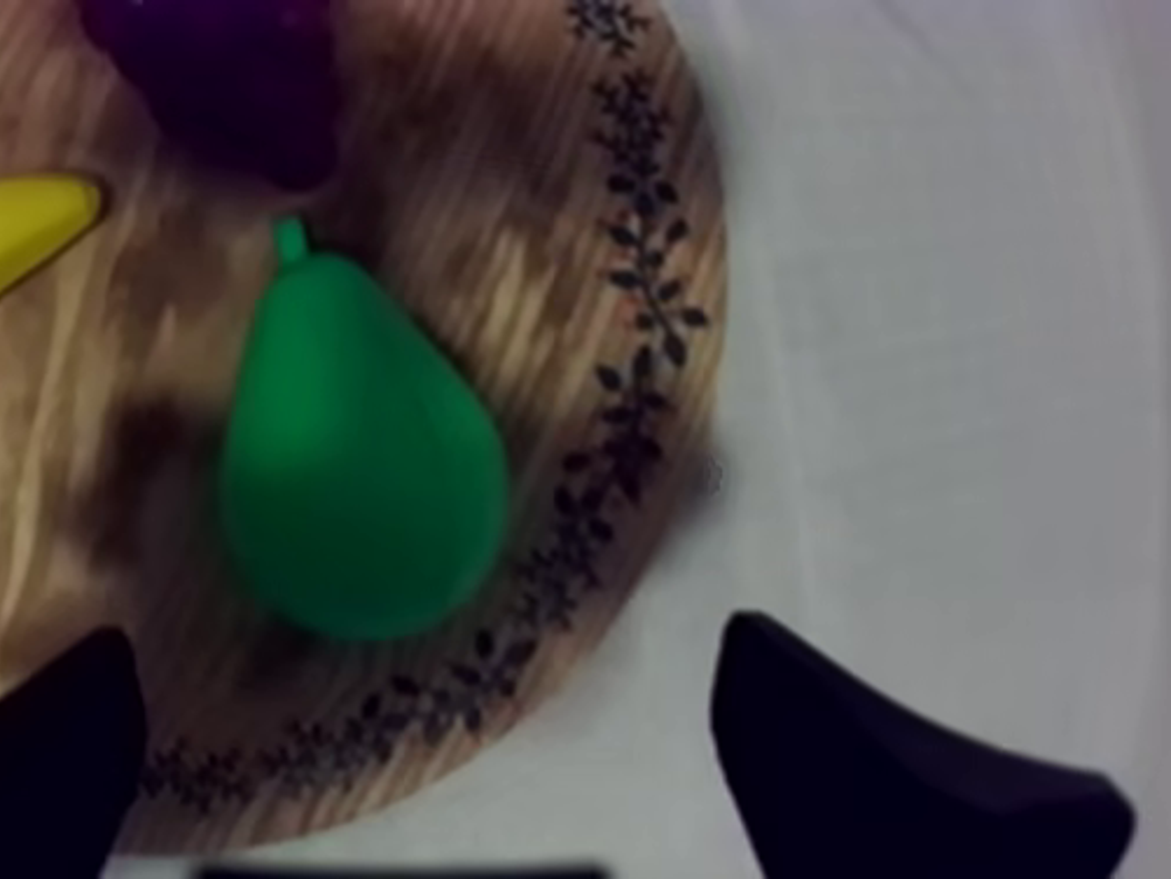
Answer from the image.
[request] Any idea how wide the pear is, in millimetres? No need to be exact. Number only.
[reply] 59
